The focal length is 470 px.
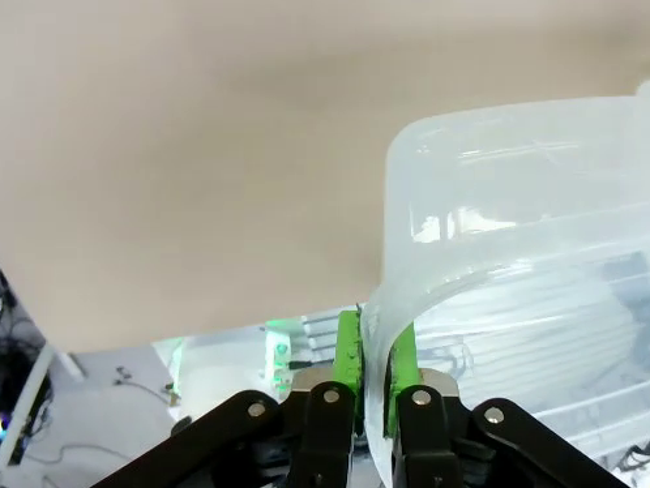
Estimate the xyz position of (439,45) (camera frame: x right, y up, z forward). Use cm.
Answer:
(9.0, 15.8, 34.5)

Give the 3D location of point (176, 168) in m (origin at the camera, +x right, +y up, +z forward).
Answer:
(-0.130, 0.065, 0.398)

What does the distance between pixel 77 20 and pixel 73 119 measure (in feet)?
0.289

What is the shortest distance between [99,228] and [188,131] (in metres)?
0.142

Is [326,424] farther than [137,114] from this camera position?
No

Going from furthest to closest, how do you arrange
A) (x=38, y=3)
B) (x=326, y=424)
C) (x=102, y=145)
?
(x=102, y=145) → (x=38, y=3) → (x=326, y=424)

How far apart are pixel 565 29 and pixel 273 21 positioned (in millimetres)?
243

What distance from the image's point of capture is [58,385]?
6.078ft

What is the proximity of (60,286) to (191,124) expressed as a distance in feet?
0.816

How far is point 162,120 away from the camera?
0.373 m

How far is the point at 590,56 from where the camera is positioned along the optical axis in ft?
1.140

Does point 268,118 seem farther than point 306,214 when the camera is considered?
No

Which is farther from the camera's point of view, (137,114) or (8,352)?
(8,352)

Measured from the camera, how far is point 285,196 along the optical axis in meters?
0.418

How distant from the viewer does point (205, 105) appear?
1.207ft

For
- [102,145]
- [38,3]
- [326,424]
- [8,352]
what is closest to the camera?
[326,424]

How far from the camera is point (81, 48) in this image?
0.332 meters

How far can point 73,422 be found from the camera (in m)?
2.012

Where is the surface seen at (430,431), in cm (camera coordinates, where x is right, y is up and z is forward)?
(2.3, -4.1, 9.7)

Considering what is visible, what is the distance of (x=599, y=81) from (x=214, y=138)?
1.138 feet

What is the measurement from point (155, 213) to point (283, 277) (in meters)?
0.140

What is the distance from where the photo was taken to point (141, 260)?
451 mm

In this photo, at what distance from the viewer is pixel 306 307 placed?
492mm
